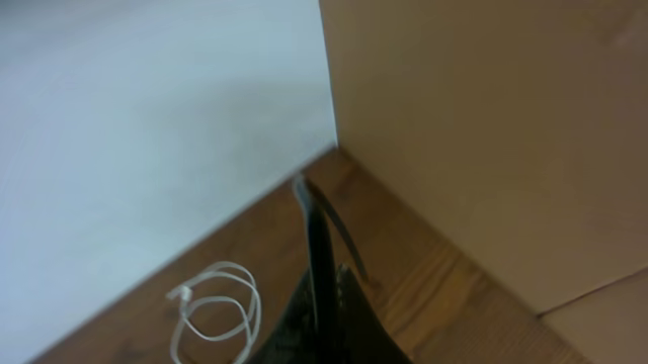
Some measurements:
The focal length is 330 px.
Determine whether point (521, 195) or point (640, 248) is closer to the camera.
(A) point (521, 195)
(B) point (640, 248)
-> (B) point (640, 248)
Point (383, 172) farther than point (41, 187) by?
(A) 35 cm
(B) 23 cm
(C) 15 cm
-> (B) 23 cm
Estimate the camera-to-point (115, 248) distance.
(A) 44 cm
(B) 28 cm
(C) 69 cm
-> (A) 44 cm
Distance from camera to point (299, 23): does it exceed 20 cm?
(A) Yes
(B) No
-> (A) Yes
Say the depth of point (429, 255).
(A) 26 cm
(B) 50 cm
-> (B) 50 cm
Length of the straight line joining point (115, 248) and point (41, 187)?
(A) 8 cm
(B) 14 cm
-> (B) 14 cm
